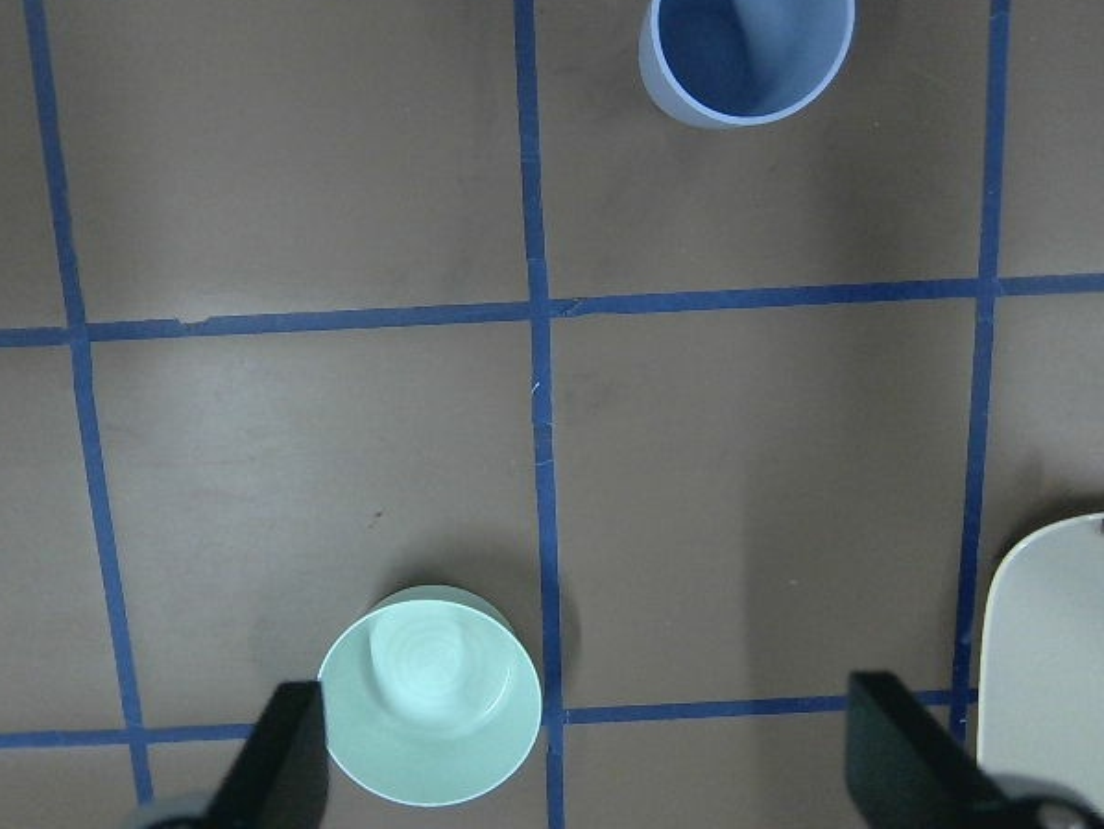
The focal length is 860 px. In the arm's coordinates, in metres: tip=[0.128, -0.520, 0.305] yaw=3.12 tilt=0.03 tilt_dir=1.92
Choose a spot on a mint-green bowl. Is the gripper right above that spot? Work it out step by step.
Mint-green bowl: at (431, 696)
Where the gripper would land: (537, 420)
Gap right in the image: about -0.065 m
Gap up in the image: about -0.160 m
Image right, in the arm's axes = (cos(yaw), sin(yaw)) = (cos(3.12), sin(3.12)) = (-1.000, 0.022)
Image up, in the arm's axes = (-sin(yaw), cos(yaw)) = (-0.022, -1.000)
Move = gap right * image right + gap up * image up = -0.065 * (-1.000, 0.022) + (-0.160) * (-0.022, -1.000) = (0.069, 0.159) m
Target = tip + move = (0.128, -0.520) + (0.069, 0.159) = (0.197, -0.361) m
Distance to move = sqrt(0.069^2 + 0.159^2) = 0.173 m
Lined up (within 0.02 m)? 0.173 >= 0.02, so no
